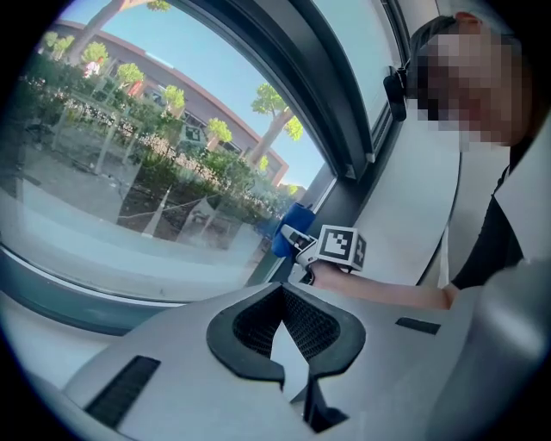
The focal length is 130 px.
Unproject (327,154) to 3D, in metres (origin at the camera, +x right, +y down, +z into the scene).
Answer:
(0.139, -0.181, 0.332)

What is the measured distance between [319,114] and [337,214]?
0.944 ft

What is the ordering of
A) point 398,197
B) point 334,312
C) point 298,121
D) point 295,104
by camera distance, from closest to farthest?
point 334,312
point 295,104
point 298,121
point 398,197

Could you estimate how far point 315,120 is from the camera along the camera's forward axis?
0.239 meters

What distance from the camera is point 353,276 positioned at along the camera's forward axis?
0.669 ft

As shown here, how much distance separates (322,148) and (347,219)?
22.4cm

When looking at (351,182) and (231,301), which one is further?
(351,182)

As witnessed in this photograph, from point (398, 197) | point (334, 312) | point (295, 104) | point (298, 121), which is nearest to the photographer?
point (334, 312)

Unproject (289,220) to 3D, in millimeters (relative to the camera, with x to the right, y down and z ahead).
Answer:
(29, 3, 326)

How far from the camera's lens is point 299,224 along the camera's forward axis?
1.070ft

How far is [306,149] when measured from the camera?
32.7 centimetres

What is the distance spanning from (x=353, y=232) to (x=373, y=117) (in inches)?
18.13

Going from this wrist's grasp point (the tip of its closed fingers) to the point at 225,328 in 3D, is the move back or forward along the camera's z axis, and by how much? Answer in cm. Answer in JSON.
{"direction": "back", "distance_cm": 6.3}

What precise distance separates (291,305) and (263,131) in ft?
0.990

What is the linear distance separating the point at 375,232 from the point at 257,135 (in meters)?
0.414

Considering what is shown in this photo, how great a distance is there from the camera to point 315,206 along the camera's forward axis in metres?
0.436

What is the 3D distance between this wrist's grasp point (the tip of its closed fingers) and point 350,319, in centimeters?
6.5

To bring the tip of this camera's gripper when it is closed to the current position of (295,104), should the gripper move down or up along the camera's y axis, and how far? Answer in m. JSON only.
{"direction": "up", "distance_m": 0.288}

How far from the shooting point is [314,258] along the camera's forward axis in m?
0.226

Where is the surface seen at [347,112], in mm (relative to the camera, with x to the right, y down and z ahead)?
(148, -228, 213)

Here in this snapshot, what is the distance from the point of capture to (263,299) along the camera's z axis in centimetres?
8.0

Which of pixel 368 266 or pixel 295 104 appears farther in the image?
pixel 368 266

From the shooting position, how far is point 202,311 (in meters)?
0.059

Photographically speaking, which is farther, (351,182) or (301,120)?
(351,182)

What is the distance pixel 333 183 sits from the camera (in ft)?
1.387

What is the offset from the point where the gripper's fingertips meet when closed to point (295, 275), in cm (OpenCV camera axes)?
(3.0, 6.7, 15.2)

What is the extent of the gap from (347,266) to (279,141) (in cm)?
29.6
